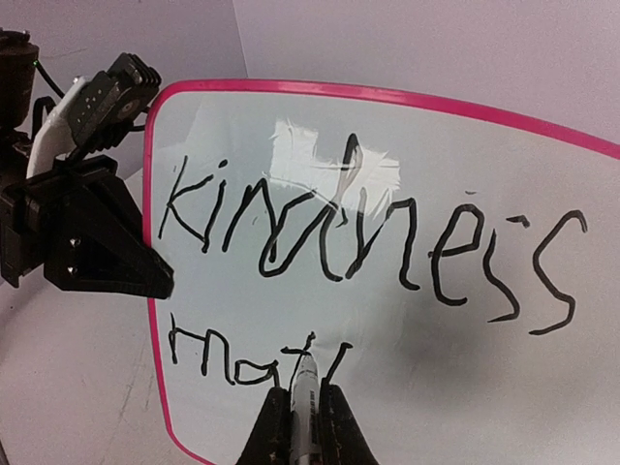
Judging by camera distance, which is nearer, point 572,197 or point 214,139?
point 572,197

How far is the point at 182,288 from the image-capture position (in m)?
0.182

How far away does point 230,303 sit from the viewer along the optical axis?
172 mm

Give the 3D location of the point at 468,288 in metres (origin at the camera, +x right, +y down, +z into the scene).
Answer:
(0.070, 0.023, 0.128)

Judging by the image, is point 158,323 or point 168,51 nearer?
point 158,323

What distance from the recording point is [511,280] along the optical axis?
0.395ft

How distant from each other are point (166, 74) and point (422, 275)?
61.2 cm

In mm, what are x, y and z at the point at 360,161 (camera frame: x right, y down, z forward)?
(24, -29, 132)

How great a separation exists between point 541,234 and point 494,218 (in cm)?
2.2

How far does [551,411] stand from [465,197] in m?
0.126

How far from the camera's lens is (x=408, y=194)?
128 mm

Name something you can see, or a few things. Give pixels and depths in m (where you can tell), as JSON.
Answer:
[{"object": "board", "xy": [455, 387], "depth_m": 0.140}, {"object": "marker", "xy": [306, 373]}]

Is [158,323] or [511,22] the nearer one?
[158,323]

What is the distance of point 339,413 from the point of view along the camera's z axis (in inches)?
3.05

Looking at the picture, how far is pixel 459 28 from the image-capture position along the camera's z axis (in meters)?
0.345

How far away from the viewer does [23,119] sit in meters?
0.167

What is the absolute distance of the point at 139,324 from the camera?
1.149 ft

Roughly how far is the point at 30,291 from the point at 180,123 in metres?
0.460
